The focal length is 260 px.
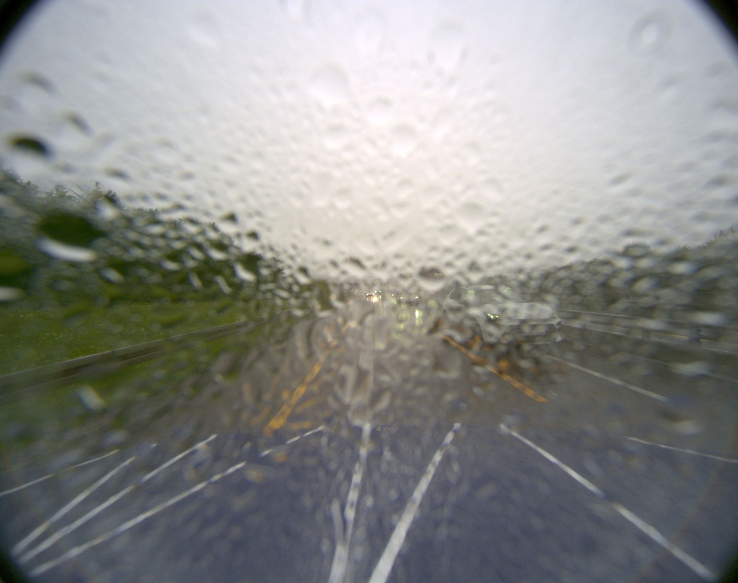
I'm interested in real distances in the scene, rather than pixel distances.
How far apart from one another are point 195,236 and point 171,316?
2698cm

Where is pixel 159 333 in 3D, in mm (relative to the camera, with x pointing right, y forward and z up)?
(-8613, 10560, -1602)

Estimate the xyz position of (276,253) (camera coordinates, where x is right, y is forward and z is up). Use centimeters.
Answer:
(-1935, 5314, 840)

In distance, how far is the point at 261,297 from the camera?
45.4 m

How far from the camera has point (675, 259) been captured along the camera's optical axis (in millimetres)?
33180

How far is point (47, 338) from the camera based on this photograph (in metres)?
8.74

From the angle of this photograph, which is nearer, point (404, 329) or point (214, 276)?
point (404, 329)

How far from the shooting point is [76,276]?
23.3 m

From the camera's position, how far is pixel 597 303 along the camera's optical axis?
578 inches

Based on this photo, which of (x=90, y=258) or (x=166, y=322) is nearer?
(x=166, y=322)

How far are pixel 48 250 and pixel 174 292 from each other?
10.8 m

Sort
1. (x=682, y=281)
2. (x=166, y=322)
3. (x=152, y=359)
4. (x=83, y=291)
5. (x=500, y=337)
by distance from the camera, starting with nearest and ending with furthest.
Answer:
1. (x=152, y=359)
2. (x=500, y=337)
3. (x=166, y=322)
4. (x=83, y=291)
5. (x=682, y=281)

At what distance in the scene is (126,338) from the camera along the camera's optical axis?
9.69 metres

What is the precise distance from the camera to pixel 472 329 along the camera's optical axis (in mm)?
6699

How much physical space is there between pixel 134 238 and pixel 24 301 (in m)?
10.6

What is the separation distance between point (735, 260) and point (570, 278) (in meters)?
21.9

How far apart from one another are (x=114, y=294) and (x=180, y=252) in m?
9.30

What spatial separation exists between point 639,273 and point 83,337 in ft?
178

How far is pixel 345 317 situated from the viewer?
1597 centimetres

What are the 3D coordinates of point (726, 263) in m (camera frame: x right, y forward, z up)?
(36.96, 26.91, 3.22)

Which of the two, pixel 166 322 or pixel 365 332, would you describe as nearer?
pixel 365 332

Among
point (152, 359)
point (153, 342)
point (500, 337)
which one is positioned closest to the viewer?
point (152, 359)

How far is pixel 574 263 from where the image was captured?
52594 mm
